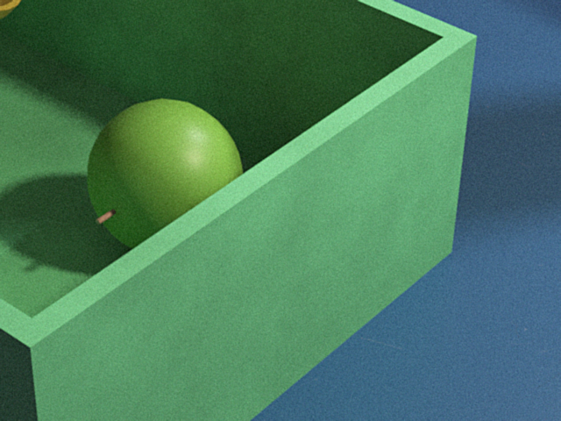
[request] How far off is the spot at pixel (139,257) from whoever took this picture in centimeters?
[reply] 53.9
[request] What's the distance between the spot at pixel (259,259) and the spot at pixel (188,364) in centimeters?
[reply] 4.9
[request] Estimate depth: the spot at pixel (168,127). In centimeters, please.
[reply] 68.3
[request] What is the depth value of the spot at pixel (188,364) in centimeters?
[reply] 58.5
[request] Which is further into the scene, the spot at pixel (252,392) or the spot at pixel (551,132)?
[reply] spot at pixel (551,132)
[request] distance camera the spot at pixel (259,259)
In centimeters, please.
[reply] 59.5
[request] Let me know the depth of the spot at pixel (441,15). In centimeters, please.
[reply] 91.0
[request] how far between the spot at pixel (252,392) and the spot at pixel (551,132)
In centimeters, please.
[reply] 26.6
